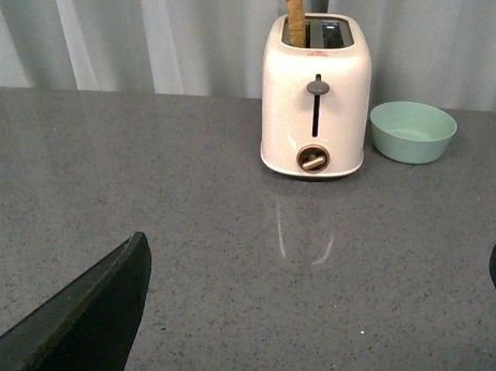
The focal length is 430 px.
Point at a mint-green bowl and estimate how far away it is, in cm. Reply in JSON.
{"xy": [413, 143], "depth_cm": 56.5}
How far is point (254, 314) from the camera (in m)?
0.380
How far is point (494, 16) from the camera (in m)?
0.677
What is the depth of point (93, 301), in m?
0.075
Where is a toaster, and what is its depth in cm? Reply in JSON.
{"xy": [316, 84], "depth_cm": 46.2}
